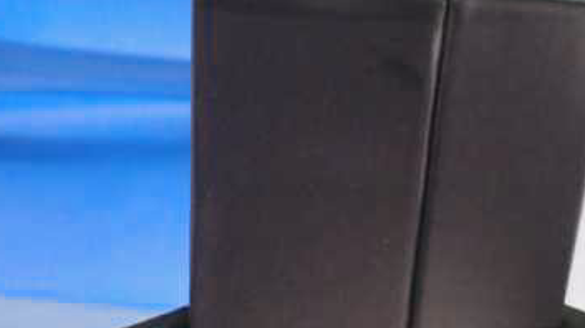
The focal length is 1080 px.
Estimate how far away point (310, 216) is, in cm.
12.6
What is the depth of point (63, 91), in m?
0.419
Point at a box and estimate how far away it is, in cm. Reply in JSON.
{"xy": [401, 128], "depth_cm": 12.1}
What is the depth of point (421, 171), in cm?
12.4
